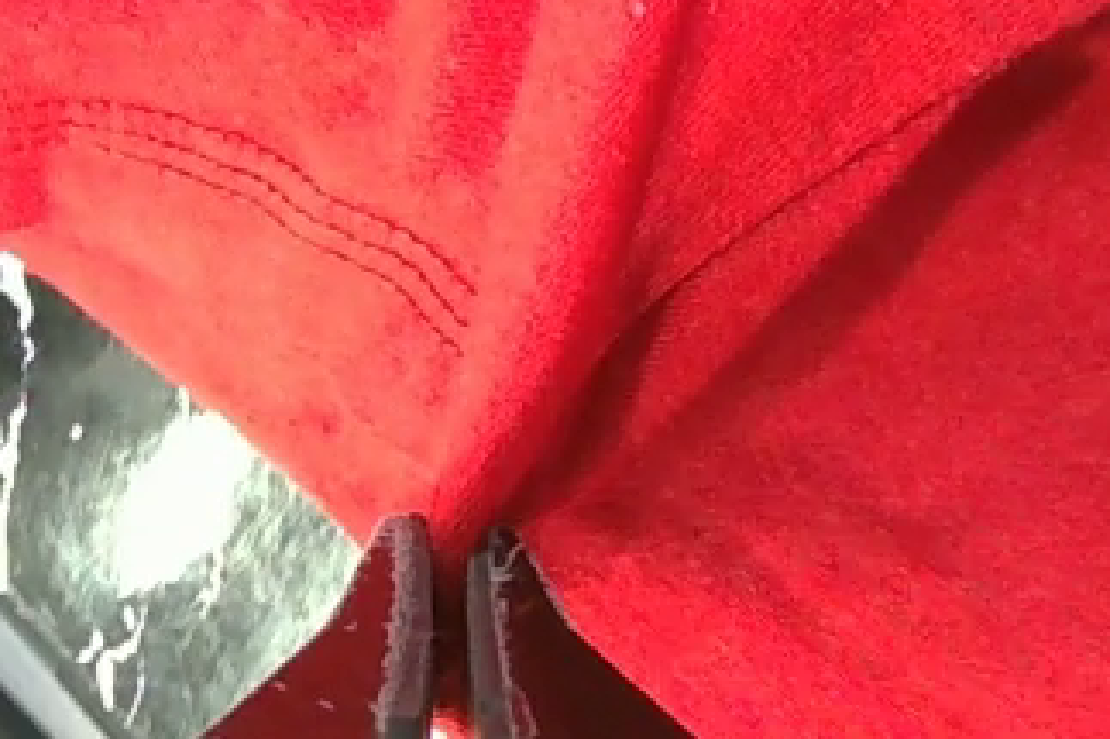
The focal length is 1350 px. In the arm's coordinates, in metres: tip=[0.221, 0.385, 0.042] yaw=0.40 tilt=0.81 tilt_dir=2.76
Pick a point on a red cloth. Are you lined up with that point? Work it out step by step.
Red cloth: pixel (833, 77)
Where the gripper would land if it went straight down: (533, 502)
Offset right in the image: about 0.034 m
Offset up in the image: about 0.052 m
Image right, in the arm's axes = (cos(yaw), sin(yaw)) = (cos(0.40), sin(0.40)) = (0.921, 0.389)
Image up, in the arm's axes = (-sin(yaw), cos(yaw)) = (-0.389, 0.921)
Move = offset right * image right + offset up * image up = 0.034 * (0.921, 0.389) + 0.052 * (-0.389, 0.921) = (0.011, 0.061) m
Target = tip + move = (0.221, 0.385) + (0.011, 0.061) = (0.232, 0.446) m
Distance to move = sqrt(0.011^2 + 0.061^2) = 0.062 m
Lined up (within 0.02 m)? 0.062 >= 0.02, so no
